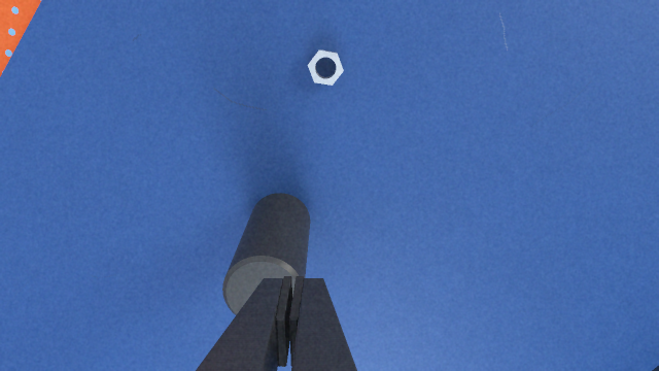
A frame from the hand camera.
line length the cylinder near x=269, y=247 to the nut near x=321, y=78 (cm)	7.3
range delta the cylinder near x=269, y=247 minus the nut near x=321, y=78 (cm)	-3.0
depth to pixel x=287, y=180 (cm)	20.7
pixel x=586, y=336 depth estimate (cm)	23.5
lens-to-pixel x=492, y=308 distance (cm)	22.9
